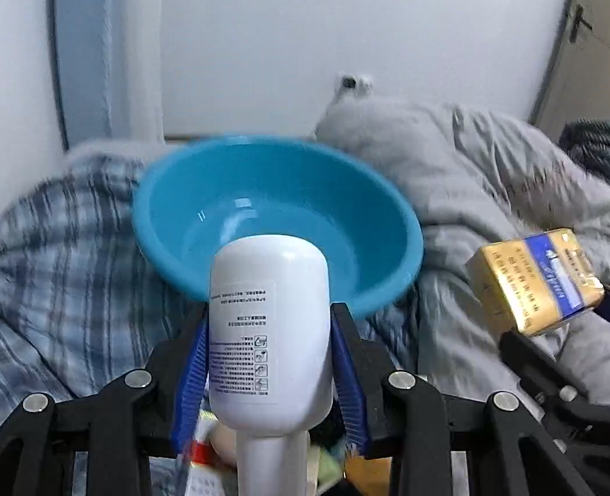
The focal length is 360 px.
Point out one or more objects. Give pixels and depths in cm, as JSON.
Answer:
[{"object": "white bottle", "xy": [270, 339], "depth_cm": 9.9}, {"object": "blue basin", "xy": [276, 217], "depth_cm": 54.6}]

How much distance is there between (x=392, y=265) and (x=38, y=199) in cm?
50.5

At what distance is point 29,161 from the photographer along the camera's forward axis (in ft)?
1.94

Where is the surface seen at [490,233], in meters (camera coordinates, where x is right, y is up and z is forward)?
(0.252, 0.015, 0.437)

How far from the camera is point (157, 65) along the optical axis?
2.900ft

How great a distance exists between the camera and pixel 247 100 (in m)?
1.41

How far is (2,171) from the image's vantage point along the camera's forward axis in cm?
48.3

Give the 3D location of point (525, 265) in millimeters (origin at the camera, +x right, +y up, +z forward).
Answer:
(116, -11, 161)

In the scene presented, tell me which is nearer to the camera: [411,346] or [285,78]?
[411,346]

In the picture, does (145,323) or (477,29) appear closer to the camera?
(145,323)

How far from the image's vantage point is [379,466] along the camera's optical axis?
0.871 ft

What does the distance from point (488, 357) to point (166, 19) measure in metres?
1.43

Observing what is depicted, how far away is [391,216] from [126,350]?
36.8cm

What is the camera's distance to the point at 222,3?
1093 millimetres

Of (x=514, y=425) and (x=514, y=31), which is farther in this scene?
(x=514, y=31)

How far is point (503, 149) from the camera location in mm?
575

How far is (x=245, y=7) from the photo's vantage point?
112.1cm

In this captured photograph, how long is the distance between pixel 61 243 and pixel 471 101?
6.089 ft
